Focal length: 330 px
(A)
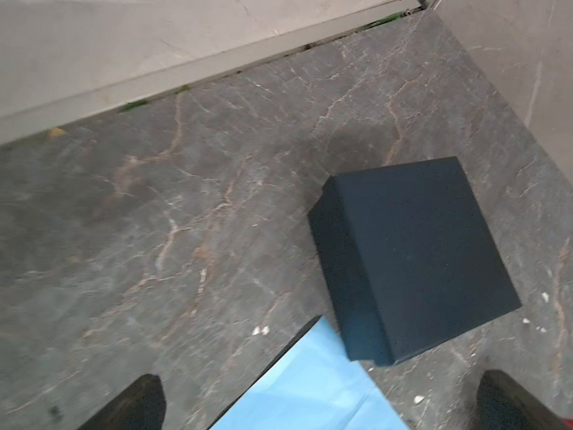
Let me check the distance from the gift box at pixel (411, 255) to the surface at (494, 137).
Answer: ~30.9 cm.
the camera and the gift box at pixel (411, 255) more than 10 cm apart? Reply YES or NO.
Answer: YES.
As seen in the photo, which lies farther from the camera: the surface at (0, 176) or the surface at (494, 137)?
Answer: The surface at (494, 137).
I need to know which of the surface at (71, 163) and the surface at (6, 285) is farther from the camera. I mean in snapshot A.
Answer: The surface at (71, 163).
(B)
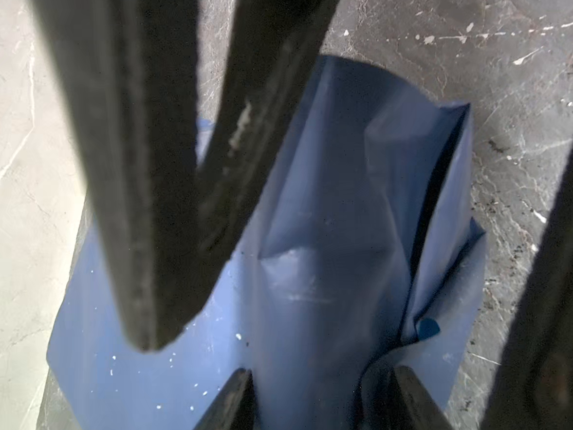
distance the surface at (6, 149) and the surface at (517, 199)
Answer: ~52.5 cm.
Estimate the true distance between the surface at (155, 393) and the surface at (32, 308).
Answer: ~38.6 cm.
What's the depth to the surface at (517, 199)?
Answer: ~12.4 cm.
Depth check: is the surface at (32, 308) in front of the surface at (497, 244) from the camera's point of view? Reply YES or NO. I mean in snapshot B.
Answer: NO.
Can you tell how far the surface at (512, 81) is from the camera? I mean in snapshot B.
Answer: ~13.5 cm.
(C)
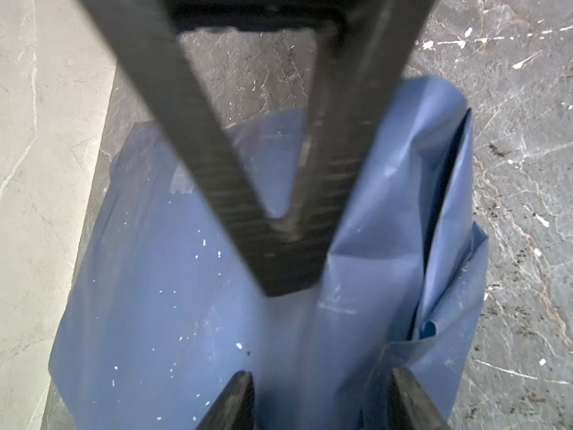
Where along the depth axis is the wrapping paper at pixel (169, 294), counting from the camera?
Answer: ~13.9 cm.
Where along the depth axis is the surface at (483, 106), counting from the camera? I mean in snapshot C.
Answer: ~14.2 cm.
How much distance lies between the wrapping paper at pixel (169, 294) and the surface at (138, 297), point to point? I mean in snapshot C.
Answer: ~2.5 cm.
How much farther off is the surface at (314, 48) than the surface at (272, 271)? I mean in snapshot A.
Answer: ~11.0 cm.
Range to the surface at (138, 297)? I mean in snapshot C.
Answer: ~15.6 cm.
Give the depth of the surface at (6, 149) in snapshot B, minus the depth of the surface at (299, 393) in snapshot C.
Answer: 34.5 cm.
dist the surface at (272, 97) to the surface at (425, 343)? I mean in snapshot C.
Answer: ~20.3 cm.
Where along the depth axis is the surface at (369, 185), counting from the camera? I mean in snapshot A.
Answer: ~24.3 cm.
